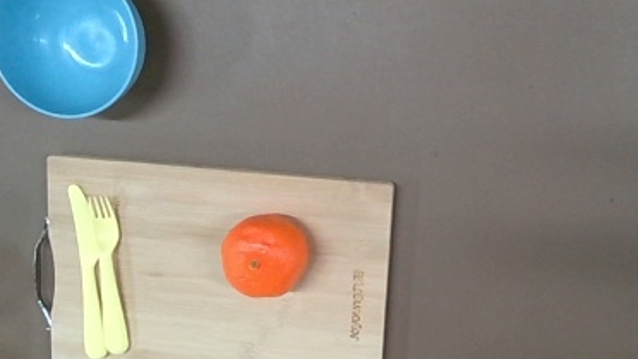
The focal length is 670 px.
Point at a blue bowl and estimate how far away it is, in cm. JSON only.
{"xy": [66, 31], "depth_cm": 59.8}
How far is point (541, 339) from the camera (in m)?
0.639
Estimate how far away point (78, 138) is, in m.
0.633
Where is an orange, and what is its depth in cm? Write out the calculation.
Location: (264, 251)
Edge pixels: (222, 256), (309, 256)
Size in the image = 309 - 222 = 87 px
Physical size: about 7.5 cm
Depth = focal length * physical size / size in the image = 670 * 7.5 / 87 = 57.8 cm
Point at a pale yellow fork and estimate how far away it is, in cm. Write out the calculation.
Location: (115, 337)
Edge pixels: (101, 197), (119, 352)
Size in the image = sqrt((119 - 101)^2 + (352 - 197)^2) = 156 px
Physical size: about 15.4 cm
Depth = focal length * physical size / size in the image = 670 * 15.4 / 156 = 66.1 cm
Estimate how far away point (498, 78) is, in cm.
60.2
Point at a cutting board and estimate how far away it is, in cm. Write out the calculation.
Location: (299, 354)
Edge pixels: (54, 276), (384, 303)
Size in the image = sqrt((384 - 54)^2 + (303 - 276)^2) = 331 px
Physical size: about 32.4 cm
Depth = focal length * physical size / size in the image = 670 * 32.4 / 331 = 65.6 cm
